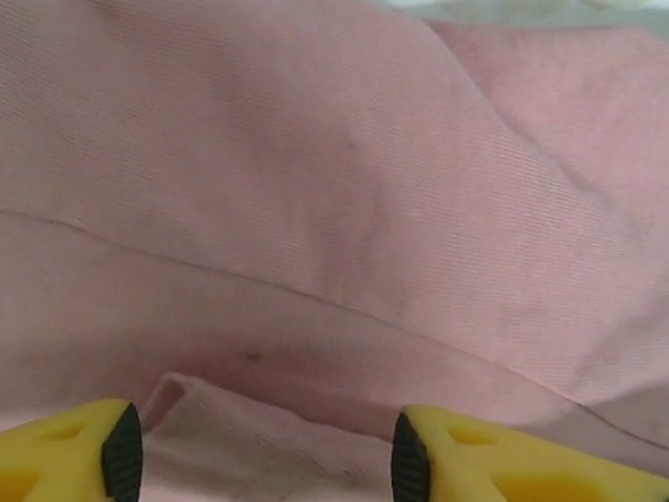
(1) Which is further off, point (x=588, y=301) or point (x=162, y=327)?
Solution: point (x=588, y=301)
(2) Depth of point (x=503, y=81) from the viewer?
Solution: Depth: 13.8 centimetres.
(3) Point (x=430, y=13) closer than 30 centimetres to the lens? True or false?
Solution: True
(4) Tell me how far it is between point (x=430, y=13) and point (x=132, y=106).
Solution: They're about 7.2 centimetres apart.
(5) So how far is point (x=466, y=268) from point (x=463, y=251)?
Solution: Straight line: 0.4 centimetres.
